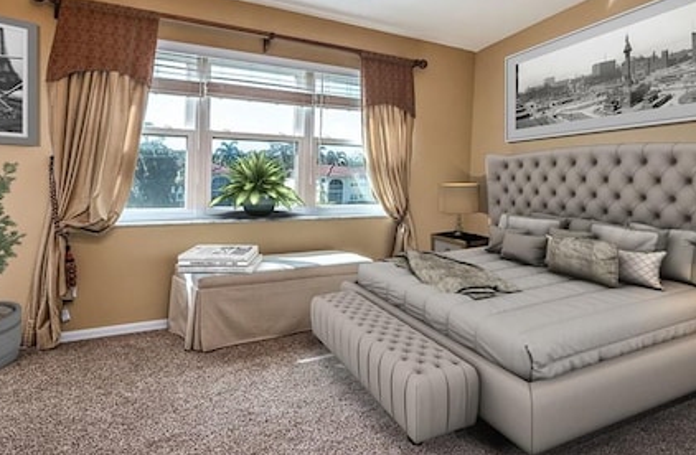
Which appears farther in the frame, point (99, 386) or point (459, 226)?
point (459, 226)

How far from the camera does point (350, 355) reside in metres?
2.03

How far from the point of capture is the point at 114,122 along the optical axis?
8.15 feet

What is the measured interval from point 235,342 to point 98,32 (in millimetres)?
2434

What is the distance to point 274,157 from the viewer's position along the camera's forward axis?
3.43 meters

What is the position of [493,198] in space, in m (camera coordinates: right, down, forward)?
(1.41, -0.32, 4.06)

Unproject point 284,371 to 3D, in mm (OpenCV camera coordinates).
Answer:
(-415, 868, 2334)

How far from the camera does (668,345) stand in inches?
82.8

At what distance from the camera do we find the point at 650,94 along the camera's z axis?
2964mm

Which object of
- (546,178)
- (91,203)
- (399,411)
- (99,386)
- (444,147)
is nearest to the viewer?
(399,411)

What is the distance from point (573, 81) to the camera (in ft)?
11.1

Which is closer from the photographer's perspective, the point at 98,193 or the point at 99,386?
the point at 99,386

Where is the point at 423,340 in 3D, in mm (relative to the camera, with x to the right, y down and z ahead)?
(339, 540, 1971)

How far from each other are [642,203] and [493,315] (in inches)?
71.5

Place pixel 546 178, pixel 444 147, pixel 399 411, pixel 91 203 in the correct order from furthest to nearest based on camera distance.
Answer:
pixel 444 147 > pixel 546 178 > pixel 91 203 > pixel 399 411

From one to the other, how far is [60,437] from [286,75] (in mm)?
3046

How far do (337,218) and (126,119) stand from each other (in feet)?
6.61

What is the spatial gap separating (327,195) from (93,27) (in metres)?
2.39

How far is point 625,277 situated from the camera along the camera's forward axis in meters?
2.51

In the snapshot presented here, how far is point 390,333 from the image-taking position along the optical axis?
201 centimetres

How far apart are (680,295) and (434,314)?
4.36ft

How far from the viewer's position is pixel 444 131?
421 centimetres

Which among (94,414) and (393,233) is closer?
(94,414)
